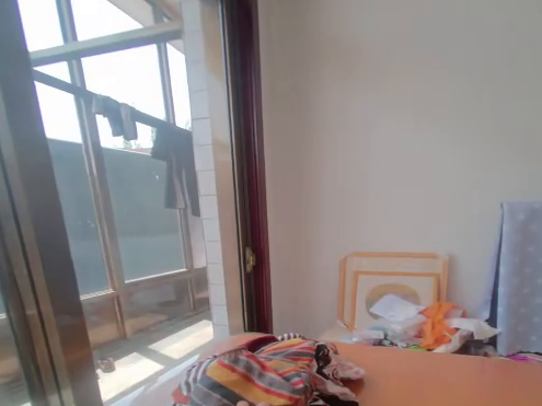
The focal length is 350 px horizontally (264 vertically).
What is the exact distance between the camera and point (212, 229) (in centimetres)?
161.8

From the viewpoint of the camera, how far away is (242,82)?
5.014 ft

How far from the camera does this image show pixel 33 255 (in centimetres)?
74.1

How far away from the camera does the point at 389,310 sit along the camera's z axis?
4.529 feet

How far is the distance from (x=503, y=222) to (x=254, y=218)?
947mm

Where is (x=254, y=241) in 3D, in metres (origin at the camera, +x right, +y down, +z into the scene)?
(-0.067, 0.223, 1.492)

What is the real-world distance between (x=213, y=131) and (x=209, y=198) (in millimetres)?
342

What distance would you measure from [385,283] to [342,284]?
20.5cm

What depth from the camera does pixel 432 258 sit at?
4.905 feet

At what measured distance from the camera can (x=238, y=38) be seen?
4.936 feet

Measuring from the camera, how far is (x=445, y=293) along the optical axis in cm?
141.3

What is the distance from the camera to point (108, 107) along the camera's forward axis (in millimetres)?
2193

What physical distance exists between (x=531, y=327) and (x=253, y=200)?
127.4cm

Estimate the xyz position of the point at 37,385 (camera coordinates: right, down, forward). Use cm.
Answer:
(-54.7, 55.9, 75.4)

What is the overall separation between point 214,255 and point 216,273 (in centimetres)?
11.0

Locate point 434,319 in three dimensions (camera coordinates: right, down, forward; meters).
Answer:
(0.640, 0.590, 1.204)

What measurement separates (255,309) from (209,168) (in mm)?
820

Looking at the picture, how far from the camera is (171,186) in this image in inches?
102.42
